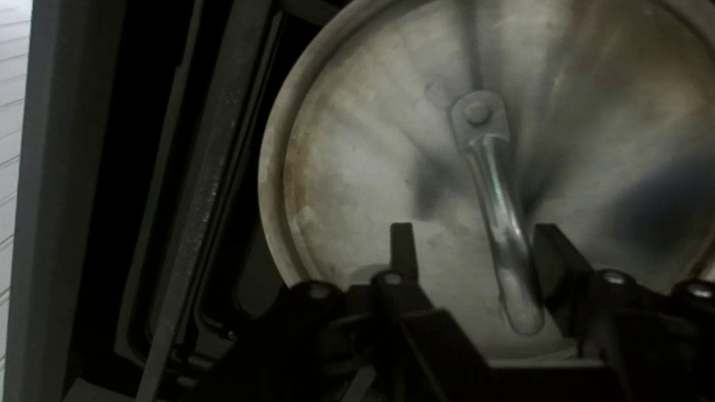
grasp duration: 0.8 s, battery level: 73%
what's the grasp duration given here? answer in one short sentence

the grasp duration is 0.8 s.

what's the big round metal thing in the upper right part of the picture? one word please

lid

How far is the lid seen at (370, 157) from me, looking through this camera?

about 178 mm

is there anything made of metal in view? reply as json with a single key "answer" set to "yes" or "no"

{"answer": "yes"}

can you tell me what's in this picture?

a round, worn metal lid with a shiny handle sits behind the dark fingers of a gripper, with dark frame-like parts on the left.

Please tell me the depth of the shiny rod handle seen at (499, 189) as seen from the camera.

about 160 mm

